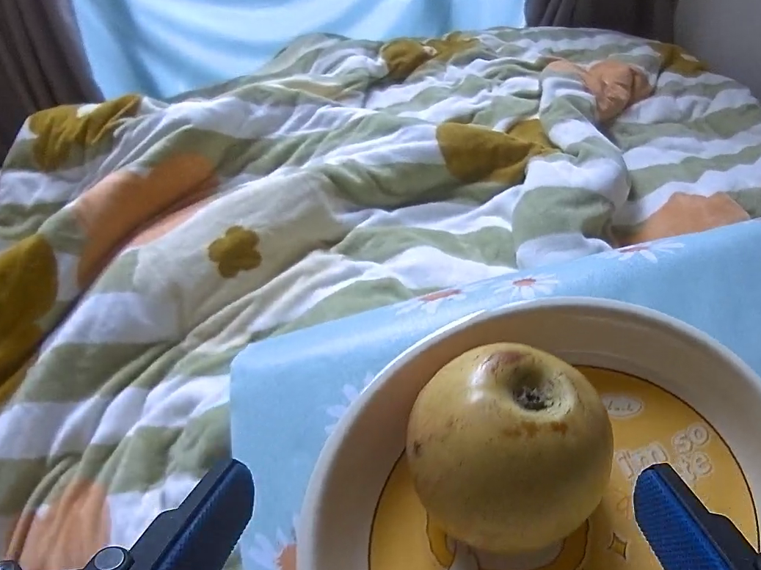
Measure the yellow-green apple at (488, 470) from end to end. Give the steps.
True size ~ 6.6 cm
Edges: (439, 525), (579, 371)
Apparent size = sqrt((579 - 439)**2 + (525 - 371)**2) = 208 px
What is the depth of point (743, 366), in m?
0.162
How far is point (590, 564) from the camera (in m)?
0.151
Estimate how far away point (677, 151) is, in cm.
63.0
